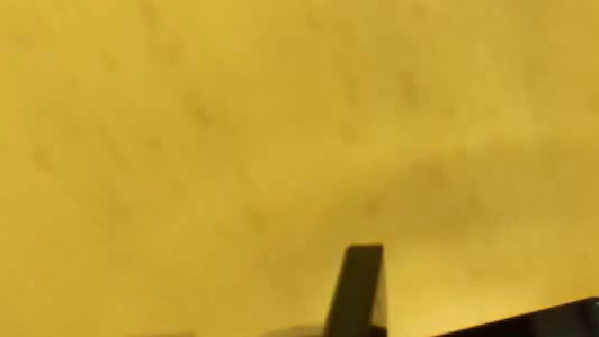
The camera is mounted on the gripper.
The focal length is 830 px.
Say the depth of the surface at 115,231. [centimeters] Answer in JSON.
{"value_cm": 40.3}
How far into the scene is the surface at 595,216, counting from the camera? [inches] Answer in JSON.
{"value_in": 14.9}
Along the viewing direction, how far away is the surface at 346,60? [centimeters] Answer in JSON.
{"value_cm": 34.6}
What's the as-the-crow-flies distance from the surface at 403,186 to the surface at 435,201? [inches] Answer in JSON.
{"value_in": 0.7}
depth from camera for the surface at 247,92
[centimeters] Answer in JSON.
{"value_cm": 35.8}
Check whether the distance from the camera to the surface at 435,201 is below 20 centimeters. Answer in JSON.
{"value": false}
